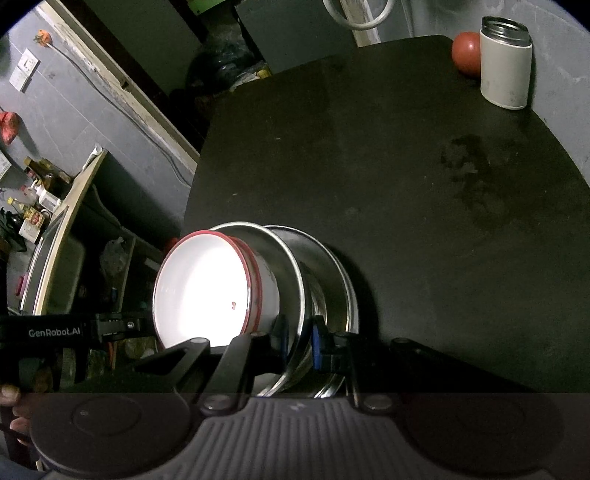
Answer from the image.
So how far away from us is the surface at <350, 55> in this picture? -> ~15.6 inches.
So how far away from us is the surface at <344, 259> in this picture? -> ~9.1 inches.
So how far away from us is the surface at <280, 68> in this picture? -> ~37.4 inches.
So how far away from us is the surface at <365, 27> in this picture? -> ~17.7 inches.
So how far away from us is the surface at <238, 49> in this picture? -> ~49.2 inches.
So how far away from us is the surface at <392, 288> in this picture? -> ~8.0 inches.
